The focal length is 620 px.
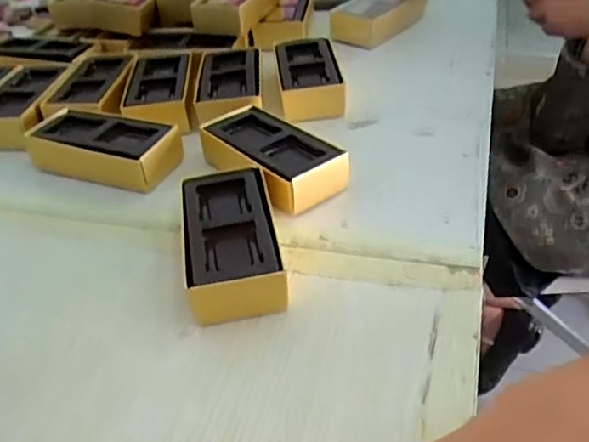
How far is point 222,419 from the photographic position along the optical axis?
1.025 feet

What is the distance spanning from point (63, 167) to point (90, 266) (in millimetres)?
124

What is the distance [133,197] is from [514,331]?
825 millimetres

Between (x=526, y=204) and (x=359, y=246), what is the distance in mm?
426

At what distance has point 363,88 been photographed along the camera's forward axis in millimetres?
582

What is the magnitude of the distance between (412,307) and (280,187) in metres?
0.127

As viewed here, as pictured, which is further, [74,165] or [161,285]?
[74,165]

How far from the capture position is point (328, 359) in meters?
0.343

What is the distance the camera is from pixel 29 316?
0.379 metres

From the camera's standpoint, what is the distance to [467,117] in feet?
1.776

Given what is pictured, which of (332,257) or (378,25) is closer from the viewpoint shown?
(332,257)

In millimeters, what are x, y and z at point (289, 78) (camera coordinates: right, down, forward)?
(-5, -131, 571)

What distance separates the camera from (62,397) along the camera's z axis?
1.080ft

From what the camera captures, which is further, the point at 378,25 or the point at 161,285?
the point at 378,25

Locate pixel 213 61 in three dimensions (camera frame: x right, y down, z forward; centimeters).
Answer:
(-7.7, -15.3, 59.6)

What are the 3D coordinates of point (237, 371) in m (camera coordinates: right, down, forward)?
(-0.031, 0.082, 0.339)

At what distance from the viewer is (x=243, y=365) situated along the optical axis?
0.342 m

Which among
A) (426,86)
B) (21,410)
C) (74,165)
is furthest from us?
(426,86)

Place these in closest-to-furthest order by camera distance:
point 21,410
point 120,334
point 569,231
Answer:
point 21,410 → point 120,334 → point 569,231

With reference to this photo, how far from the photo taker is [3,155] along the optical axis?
1.762ft

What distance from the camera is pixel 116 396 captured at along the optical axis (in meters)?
0.327

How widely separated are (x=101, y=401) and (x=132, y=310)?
63 mm

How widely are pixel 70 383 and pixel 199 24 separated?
42.7 centimetres
